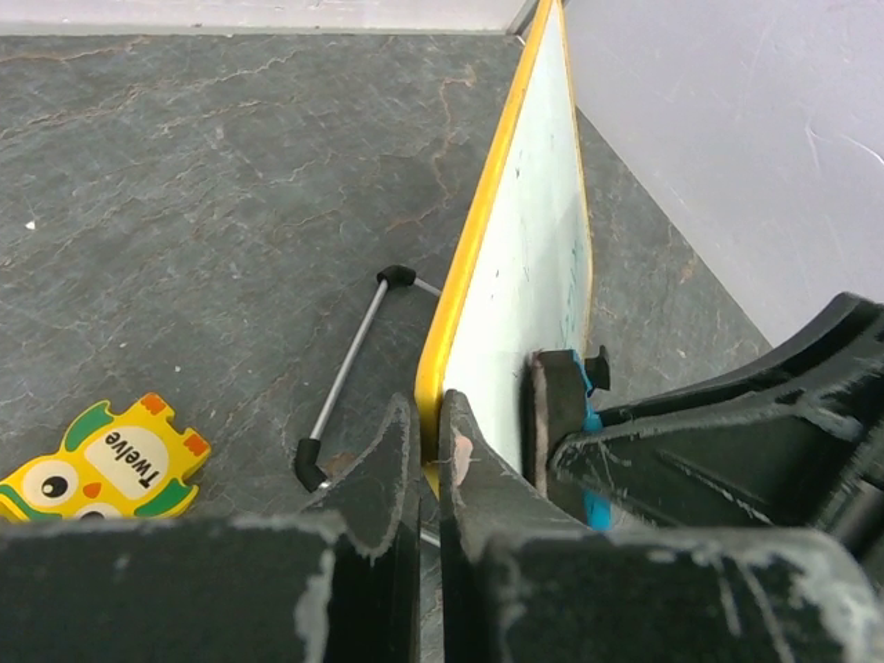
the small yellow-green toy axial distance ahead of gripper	2.4 centimeters
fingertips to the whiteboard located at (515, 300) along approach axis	6.5 centimeters
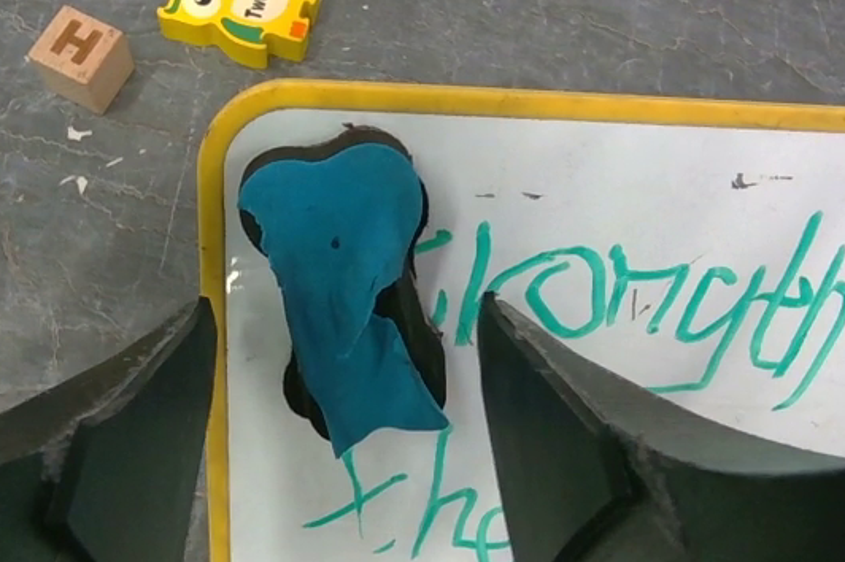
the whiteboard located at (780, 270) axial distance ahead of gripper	2.6 centimeters
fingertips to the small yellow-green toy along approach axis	20.6 centimeters
